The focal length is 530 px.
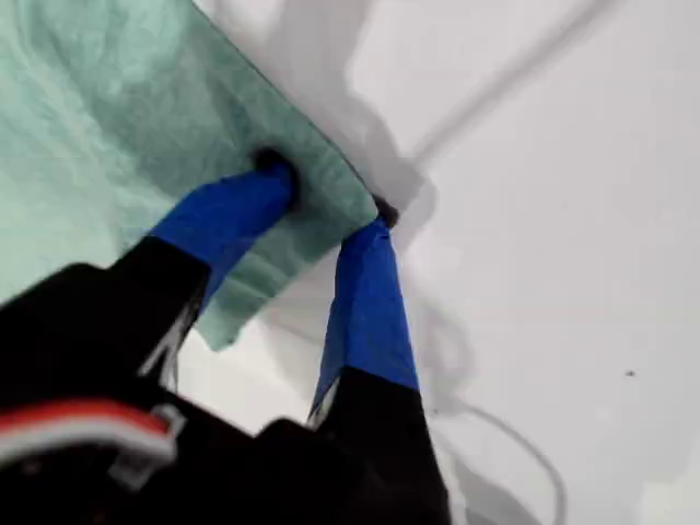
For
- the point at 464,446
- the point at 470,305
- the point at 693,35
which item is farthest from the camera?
the point at 464,446

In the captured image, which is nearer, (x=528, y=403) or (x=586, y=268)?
(x=586, y=268)

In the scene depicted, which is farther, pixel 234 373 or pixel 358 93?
pixel 234 373

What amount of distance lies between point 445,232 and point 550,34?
65mm

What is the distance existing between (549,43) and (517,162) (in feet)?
0.11

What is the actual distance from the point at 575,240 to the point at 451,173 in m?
0.04

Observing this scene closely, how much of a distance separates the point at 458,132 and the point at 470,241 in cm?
3.8

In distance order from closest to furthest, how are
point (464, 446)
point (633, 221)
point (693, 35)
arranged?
point (693, 35), point (633, 221), point (464, 446)

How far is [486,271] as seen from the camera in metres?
0.18

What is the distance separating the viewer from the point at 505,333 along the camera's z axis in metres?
0.19

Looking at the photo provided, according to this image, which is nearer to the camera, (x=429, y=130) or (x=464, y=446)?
(x=429, y=130)

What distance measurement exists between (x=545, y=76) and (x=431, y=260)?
7.0cm

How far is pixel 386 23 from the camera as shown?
0.453ft

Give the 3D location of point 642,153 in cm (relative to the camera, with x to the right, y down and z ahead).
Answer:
(7.6, -2.8, 13.9)

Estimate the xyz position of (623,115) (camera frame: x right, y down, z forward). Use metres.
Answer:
(0.069, -0.037, 0.135)

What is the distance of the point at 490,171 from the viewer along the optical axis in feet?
0.51

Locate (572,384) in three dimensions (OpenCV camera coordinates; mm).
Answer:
(83, 45, 200)

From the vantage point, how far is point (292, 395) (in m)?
0.30

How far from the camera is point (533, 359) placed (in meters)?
0.20

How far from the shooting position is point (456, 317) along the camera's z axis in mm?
196

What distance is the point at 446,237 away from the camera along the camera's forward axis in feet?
0.57

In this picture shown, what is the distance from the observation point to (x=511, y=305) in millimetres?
184

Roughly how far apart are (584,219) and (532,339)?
0.05m
